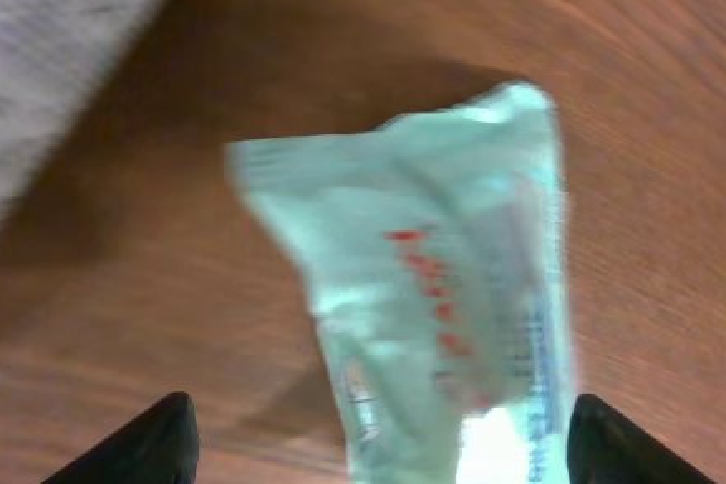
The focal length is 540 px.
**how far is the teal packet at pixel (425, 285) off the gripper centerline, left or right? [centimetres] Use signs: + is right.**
+1.2

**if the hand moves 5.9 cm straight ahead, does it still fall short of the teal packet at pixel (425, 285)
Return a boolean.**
False

